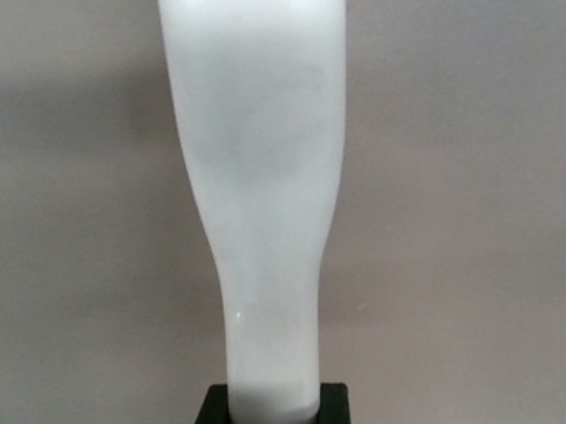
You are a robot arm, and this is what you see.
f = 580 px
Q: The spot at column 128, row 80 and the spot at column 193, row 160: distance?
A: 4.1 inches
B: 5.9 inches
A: A
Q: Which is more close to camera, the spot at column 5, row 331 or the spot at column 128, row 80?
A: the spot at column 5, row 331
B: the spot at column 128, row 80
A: B
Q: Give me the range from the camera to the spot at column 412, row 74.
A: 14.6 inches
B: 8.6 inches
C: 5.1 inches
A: B
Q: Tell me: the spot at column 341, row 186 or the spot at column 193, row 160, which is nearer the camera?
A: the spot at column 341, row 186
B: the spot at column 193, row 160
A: B
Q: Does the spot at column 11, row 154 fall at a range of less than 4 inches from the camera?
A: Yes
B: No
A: B
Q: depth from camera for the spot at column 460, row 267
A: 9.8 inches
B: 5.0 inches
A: A
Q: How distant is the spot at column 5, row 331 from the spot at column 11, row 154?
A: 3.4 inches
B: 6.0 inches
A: A
